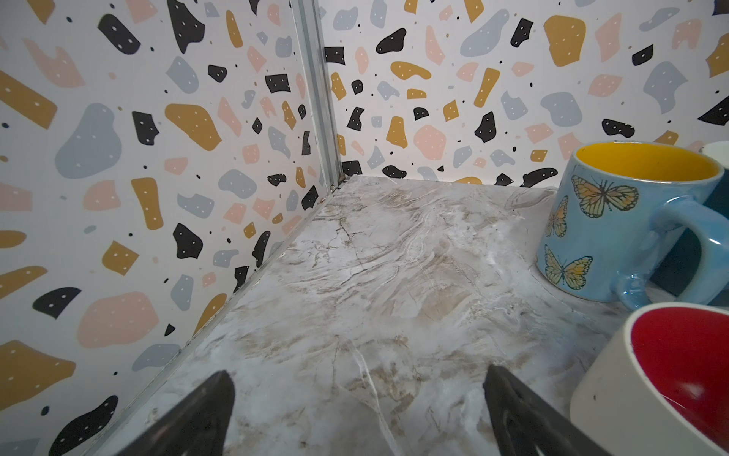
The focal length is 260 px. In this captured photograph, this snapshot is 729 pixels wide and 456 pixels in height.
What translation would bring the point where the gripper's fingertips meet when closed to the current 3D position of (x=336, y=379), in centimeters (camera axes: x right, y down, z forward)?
(-1.8, 5.7, 11.9)

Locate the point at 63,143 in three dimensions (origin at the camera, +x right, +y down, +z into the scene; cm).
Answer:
(-23.7, -7.3, 20.5)

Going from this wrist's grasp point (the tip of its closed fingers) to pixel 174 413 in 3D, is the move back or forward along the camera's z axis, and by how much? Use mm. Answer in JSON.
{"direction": "back", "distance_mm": 21}

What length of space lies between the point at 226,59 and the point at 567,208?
1.334ft

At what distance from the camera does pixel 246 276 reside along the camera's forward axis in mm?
392

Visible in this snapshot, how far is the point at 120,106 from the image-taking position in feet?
0.771

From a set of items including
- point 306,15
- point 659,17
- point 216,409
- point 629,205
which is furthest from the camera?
point 306,15

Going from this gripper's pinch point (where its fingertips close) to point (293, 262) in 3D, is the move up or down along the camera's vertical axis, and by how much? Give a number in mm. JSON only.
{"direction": "up", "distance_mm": 22}

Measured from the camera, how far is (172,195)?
0.928ft

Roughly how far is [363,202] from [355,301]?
20.5 centimetres

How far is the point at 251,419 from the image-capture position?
196 millimetres

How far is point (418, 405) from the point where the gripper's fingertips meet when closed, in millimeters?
125

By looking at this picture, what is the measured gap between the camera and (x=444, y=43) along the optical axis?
1.260ft

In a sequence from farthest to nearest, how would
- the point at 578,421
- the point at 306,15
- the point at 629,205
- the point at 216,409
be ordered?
the point at 306,15, the point at 629,205, the point at 578,421, the point at 216,409

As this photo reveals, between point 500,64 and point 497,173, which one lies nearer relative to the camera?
point 500,64

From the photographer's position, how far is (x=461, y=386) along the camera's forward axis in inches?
7.75

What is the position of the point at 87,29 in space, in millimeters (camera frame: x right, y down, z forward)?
(-224, -162, 211)

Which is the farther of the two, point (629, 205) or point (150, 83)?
point (150, 83)

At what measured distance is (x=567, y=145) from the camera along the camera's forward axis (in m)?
0.396

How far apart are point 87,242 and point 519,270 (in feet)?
1.373

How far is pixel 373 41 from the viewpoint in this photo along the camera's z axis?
415mm

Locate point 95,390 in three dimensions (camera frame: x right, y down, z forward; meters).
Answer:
(-0.247, 0.131, 0.238)

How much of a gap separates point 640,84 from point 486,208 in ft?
0.768

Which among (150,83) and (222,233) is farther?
(222,233)

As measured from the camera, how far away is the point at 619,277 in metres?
0.210

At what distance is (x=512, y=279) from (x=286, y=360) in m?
0.241

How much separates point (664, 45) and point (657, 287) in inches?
11.07
